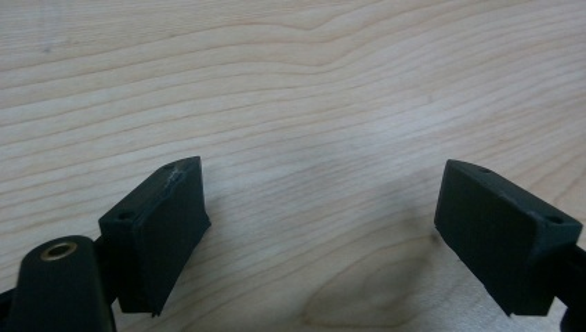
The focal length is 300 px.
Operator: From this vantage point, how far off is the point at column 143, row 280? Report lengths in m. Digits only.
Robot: 0.063
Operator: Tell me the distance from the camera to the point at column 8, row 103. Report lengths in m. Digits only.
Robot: 0.121
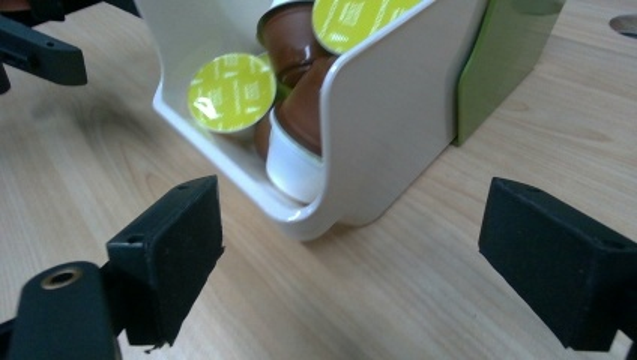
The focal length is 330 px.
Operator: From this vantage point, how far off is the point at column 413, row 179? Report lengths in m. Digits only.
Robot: 0.193
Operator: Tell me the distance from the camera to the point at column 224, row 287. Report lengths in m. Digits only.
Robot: 0.168
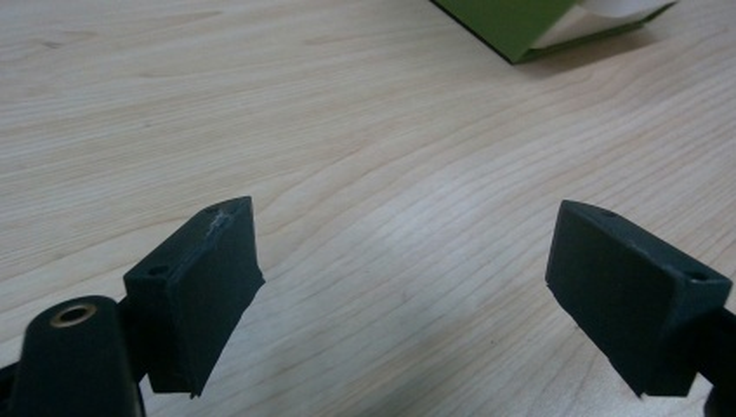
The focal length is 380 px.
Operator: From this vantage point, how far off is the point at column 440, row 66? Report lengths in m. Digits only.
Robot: 0.220
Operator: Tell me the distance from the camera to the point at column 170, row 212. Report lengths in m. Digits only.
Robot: 0.146
